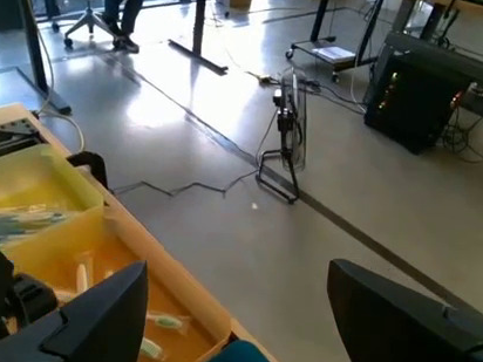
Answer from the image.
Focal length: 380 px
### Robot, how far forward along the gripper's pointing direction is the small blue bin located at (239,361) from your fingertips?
Something like 22.3cm.

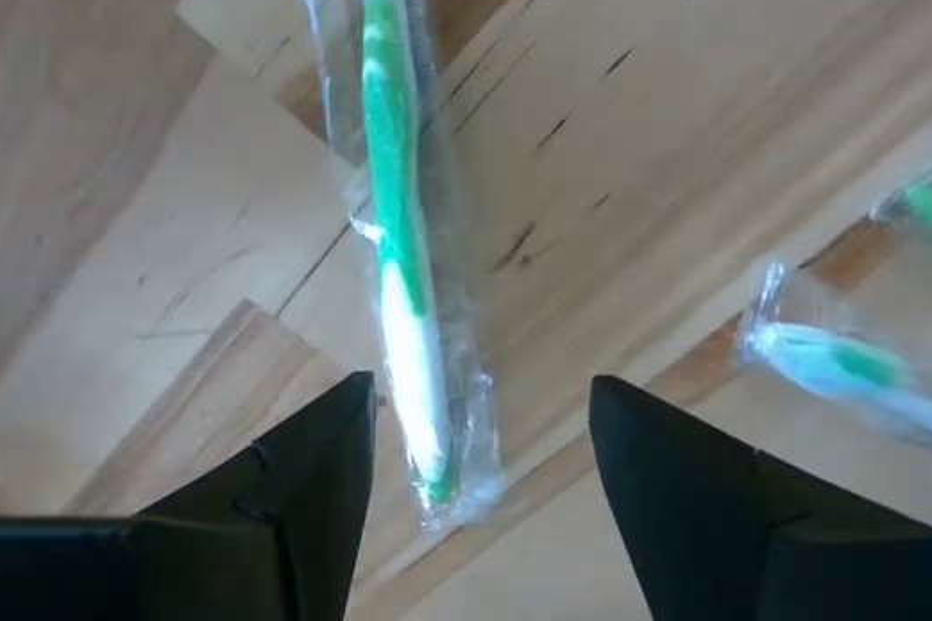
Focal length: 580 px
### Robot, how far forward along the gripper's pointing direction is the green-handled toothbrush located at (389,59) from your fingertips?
Something like 1.7cm.

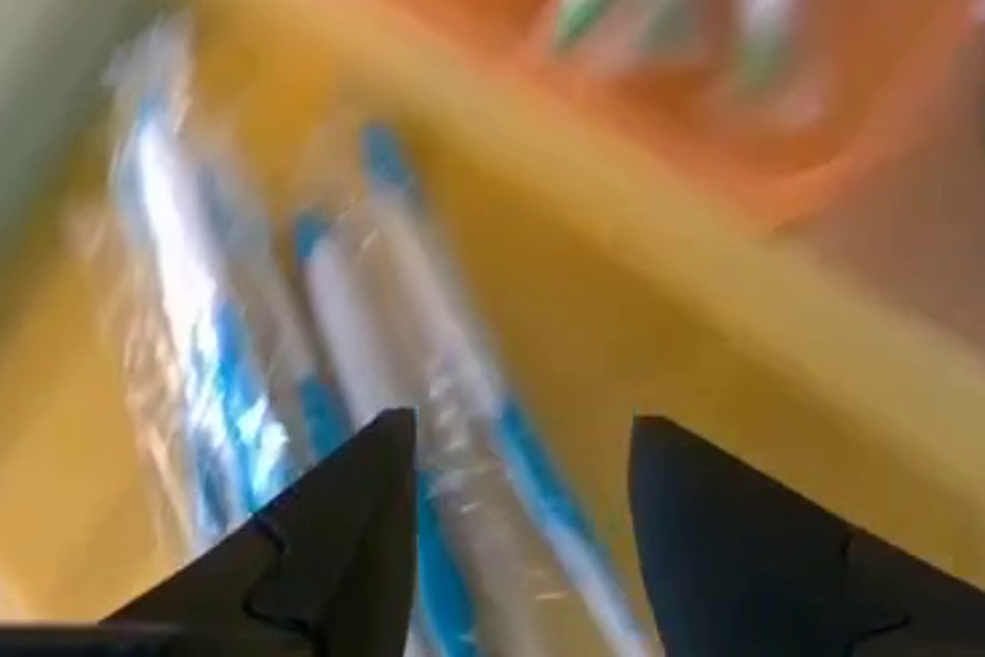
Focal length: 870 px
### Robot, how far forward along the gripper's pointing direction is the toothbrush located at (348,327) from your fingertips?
Something like 9.3cm.

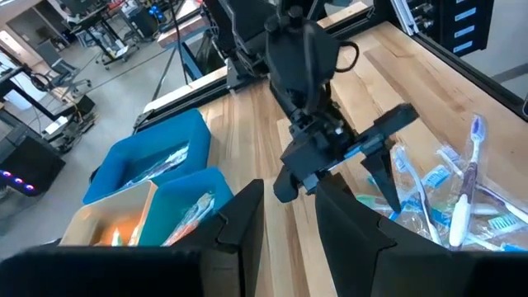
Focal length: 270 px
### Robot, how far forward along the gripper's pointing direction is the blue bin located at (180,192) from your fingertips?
Something like 31.0cm.

